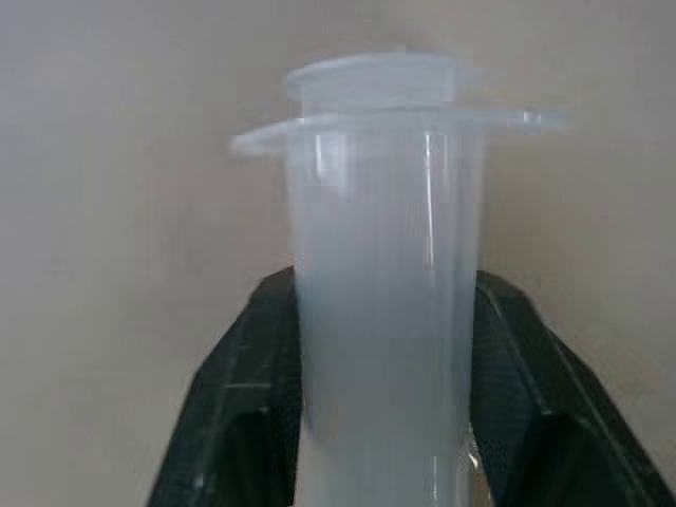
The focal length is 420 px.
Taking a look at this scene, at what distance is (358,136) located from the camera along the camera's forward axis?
0.074m

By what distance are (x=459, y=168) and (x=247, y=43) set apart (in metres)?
0.056

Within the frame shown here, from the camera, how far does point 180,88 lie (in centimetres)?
9.8

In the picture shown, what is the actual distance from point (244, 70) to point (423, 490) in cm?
9.4

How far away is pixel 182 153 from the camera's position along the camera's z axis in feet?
0.321

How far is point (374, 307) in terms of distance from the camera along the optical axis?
73 mm

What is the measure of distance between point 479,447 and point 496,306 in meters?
0.025

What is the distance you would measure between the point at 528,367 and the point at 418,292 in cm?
2.0

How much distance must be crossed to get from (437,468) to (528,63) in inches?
3.28

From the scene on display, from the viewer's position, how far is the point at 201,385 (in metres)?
0.064

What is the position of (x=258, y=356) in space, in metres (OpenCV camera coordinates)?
(-0.013, 0.016, 0.067)

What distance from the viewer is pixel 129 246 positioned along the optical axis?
10.4 cm

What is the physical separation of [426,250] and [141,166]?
73mm

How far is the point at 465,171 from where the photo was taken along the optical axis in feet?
0.245

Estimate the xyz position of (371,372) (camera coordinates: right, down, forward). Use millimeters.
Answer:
(6, 21, 75)

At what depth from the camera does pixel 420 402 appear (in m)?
0.075

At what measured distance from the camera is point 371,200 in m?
0.072

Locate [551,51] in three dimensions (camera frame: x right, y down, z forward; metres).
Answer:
(0.045, -0.043, 0.088)
